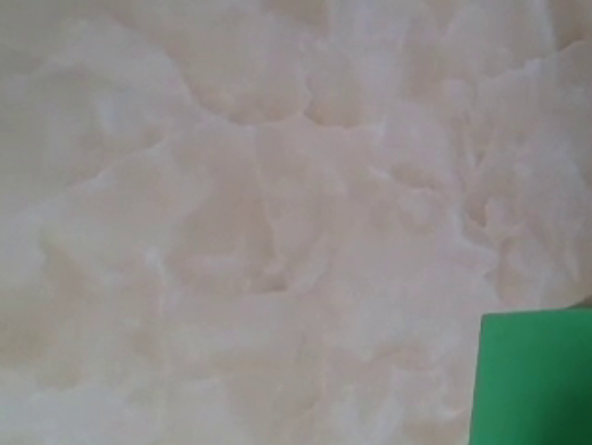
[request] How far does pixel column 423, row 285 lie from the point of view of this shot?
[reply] 22.7 centimetres.
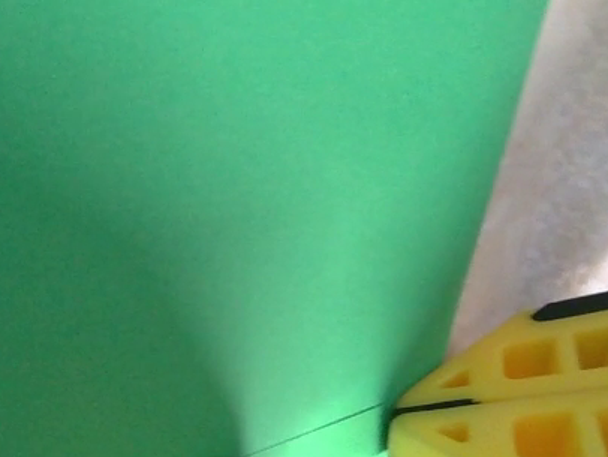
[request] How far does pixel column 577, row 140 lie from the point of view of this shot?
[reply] 14.5 centimetres.
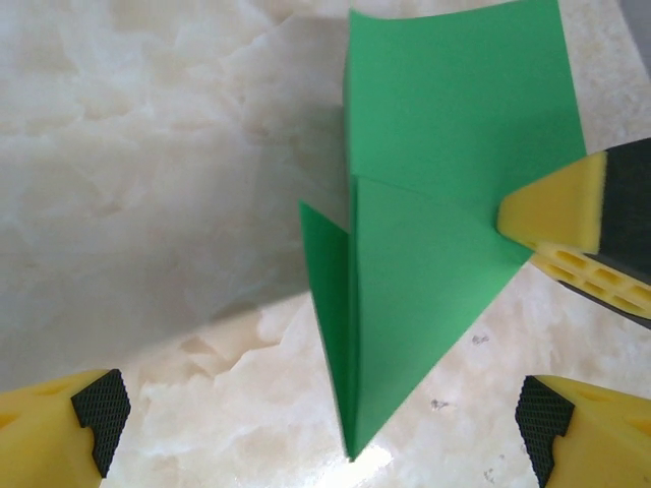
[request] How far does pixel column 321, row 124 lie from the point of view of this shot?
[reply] 23.7 centimetres.
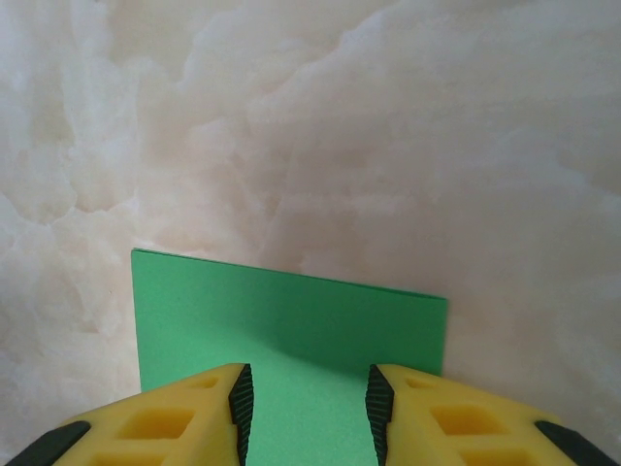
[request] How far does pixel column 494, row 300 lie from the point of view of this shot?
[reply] 7.9 centimetres.
